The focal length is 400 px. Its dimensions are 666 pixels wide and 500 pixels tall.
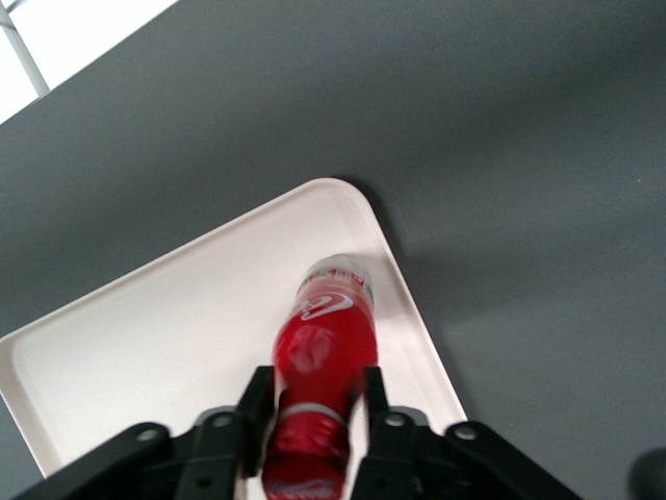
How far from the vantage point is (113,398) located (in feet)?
1.123

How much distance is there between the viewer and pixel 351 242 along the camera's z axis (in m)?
0.292

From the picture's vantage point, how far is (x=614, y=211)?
0.262 meters

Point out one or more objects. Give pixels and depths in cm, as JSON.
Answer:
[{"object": "coke bottle", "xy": [325, 355], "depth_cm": 14.8}]

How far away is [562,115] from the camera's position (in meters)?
0.260

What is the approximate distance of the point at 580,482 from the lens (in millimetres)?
289

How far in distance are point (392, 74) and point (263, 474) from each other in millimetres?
251

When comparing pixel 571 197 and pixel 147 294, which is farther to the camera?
pixel 147 294

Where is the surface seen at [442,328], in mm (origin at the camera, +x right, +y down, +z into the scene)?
(76, 57, 291)

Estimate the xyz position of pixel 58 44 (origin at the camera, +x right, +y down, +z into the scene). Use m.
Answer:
(-0.213, -0.157, 0.303)

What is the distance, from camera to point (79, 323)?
339 mm

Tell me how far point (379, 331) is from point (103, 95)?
0.916 ft

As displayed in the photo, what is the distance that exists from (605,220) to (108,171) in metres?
0.365

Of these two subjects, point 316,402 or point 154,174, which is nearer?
point 316,402

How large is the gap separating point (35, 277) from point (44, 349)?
0.210 ft

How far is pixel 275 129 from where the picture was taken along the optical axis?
11.48 inches

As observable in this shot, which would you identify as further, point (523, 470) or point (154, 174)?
point (154, 174)

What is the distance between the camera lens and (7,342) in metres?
0.347
